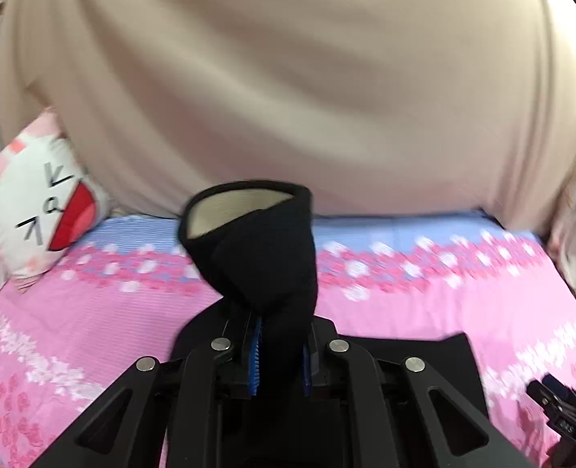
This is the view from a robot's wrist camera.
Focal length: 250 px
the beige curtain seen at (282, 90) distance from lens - 28 cm
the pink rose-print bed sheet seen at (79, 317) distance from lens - 29 cm
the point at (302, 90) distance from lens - 28 cm
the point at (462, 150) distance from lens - 33 cm
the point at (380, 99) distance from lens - 28 cm
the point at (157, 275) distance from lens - 39 cm
